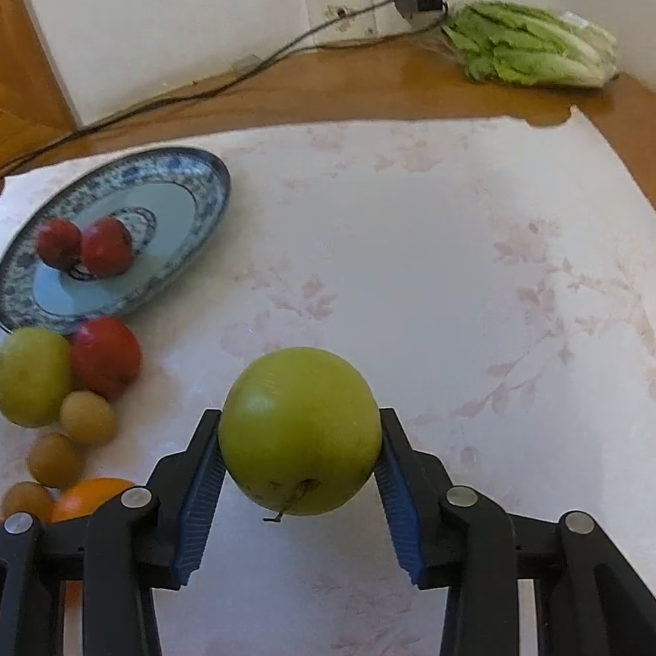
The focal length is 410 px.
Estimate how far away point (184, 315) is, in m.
0.196
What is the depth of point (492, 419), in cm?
13.8
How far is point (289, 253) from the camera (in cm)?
21.1
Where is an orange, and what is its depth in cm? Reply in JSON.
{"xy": [81, 499], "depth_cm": 11.6}
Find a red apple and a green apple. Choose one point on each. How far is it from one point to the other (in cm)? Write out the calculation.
Red apple: pixel (107, 359), depth ≈ 15.6 cm
Green apple: pixel (299, 424), depth ≈ 9.1 cm
Gap in the image plane ≈ 8.1 cm
Depth gap = 15.6 − 9.1 = 6.5 cm
Distance = √(gap in the image plane² + depth gap²) = √(8.1² + 6.5²) = 10.4 cm
